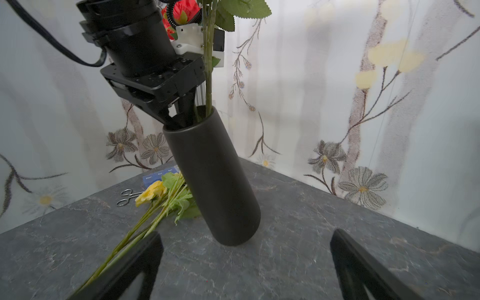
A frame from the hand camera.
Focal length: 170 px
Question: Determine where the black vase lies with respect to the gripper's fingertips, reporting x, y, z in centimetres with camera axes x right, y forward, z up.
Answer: (-5.0, 11.7, 4.3)

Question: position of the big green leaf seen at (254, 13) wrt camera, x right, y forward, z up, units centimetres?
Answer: (1.5, 24.3, 17.8)

